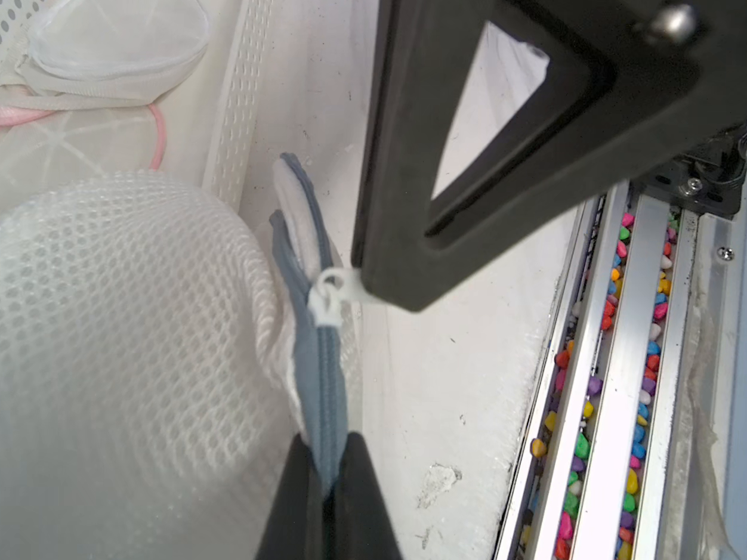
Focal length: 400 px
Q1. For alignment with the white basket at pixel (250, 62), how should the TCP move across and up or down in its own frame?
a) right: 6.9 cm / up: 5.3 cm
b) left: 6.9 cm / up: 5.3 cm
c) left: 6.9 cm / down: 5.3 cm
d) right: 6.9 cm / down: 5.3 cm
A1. b

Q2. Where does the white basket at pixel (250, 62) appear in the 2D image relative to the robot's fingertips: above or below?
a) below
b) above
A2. b

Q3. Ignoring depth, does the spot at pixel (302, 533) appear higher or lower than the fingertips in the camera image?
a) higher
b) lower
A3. b

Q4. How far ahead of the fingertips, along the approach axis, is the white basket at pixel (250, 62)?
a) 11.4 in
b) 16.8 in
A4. a

